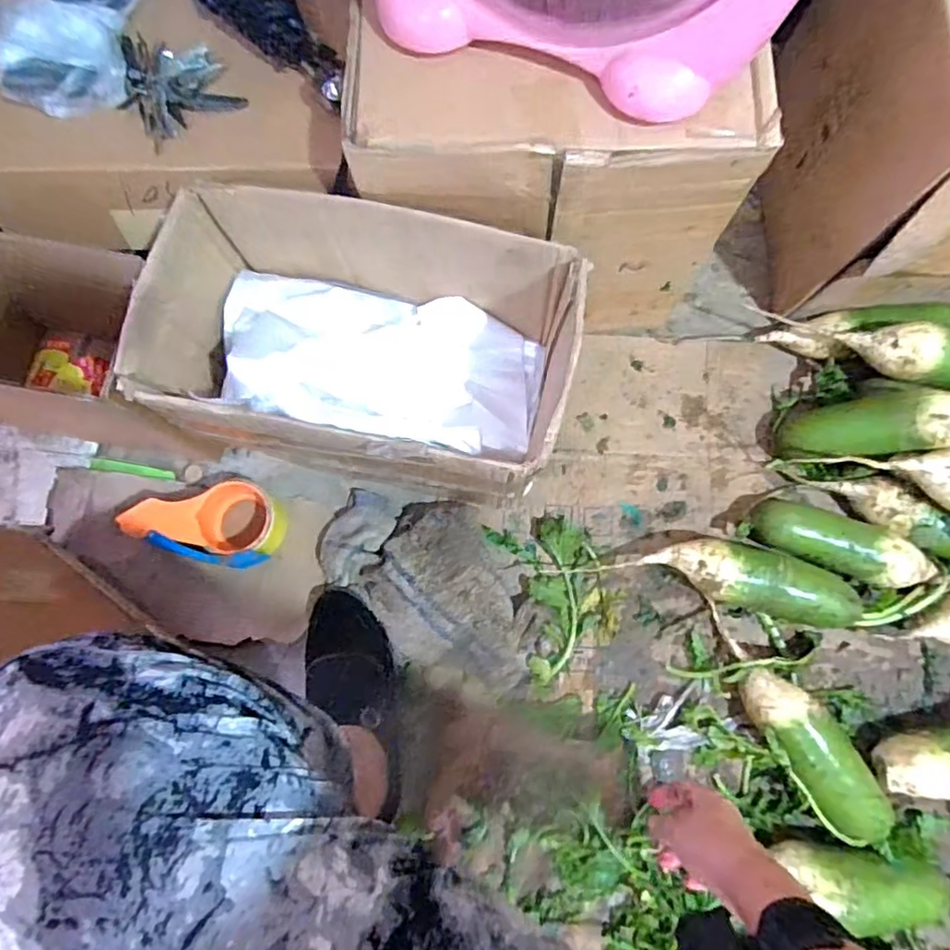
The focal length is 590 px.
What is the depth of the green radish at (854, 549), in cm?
64.9
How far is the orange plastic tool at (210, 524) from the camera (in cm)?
65.2
